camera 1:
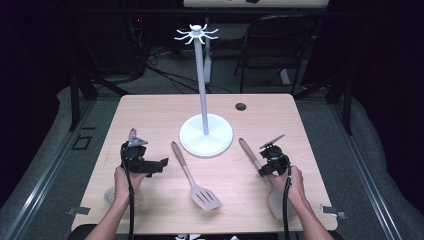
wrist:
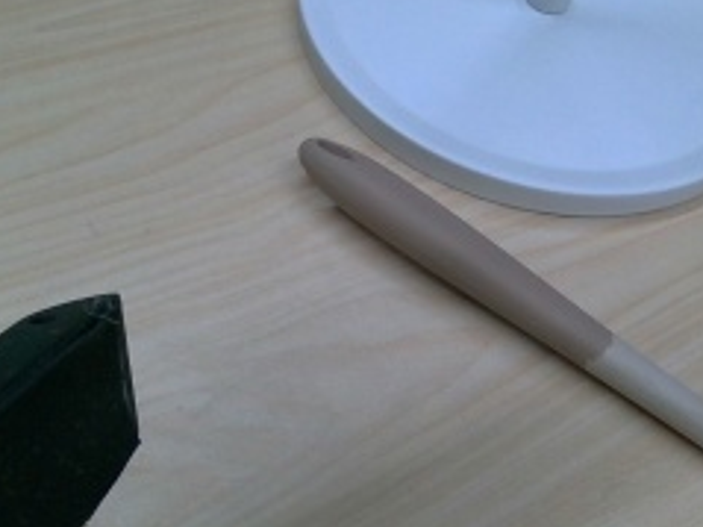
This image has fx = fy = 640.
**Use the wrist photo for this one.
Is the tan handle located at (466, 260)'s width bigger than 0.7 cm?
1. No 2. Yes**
2.

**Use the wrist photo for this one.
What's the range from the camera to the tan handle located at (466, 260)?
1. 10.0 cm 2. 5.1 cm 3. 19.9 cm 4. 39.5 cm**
3.

